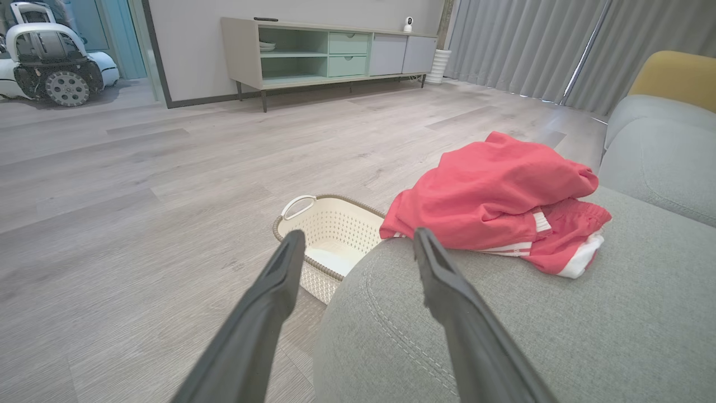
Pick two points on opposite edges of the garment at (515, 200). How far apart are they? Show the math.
Real size ≈ 19.7 cm
Opposite edges: (418, 180), (608, 221)
Size in the image = √((608 - 418)² + (221 - 180)²) = 194 px
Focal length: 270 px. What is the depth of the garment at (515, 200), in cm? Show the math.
Depth = focal length × real size / size in the image = 270 × 19.7 / 194 = 27.4 cm
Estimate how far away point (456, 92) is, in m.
2.987
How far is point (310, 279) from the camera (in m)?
0.568
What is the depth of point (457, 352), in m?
0.071
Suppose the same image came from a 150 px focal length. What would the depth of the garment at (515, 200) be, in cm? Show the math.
Depth = focal length × real size / size in the image = 150 × 19.7 / 194 = 15.2 cm
